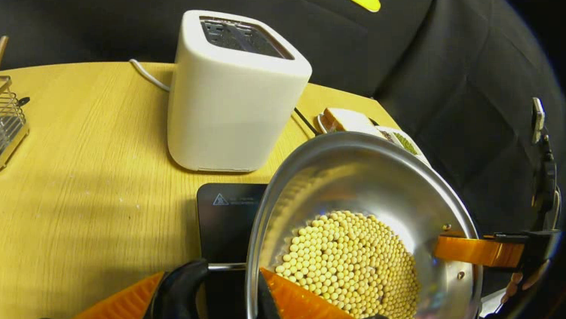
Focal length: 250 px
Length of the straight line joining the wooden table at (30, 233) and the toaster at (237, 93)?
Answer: They're about 26.9 centimetres apart.
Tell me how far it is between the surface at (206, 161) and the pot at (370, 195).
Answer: About 19.0 centimetres, straight-line.
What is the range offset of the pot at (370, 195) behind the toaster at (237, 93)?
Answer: Around 4.5 centimetres deeper.
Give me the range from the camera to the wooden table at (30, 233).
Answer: It's about 13.3 centimetres away.
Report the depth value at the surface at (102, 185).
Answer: Approximately 21.6 centimetres.
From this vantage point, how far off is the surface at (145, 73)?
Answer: Maybe 38.6 centimetres.
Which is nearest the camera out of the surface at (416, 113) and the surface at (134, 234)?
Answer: The surface at (134, 234), by the look of it.
